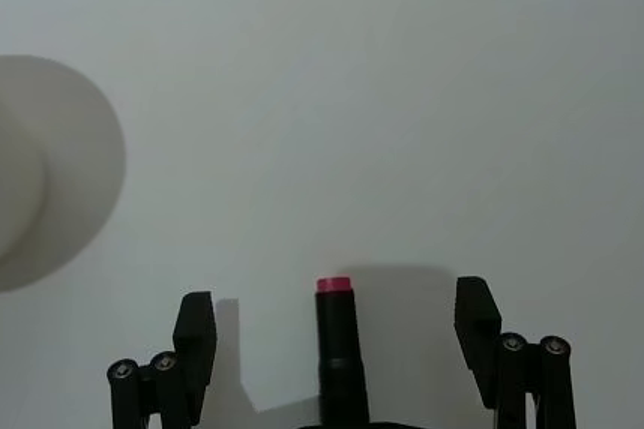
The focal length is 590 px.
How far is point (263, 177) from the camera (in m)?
0.235
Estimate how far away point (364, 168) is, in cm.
24.1
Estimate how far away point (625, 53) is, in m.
0.275
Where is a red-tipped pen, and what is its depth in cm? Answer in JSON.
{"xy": [337, 347], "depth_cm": 19.9}
